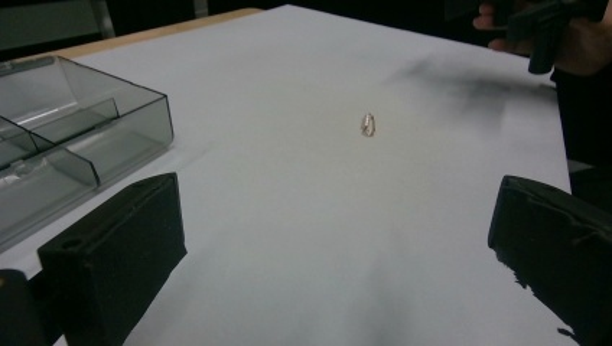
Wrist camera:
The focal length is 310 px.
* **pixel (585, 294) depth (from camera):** 60 millimeters
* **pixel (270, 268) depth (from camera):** 165 millimeters
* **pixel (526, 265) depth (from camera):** 74 millimeters
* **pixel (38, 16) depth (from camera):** 1301 millimeters
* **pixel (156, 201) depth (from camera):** 78 millimeters
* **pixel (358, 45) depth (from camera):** 487 millimeters
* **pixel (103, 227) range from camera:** 63 millimeters
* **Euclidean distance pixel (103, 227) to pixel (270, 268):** 112 millimeters
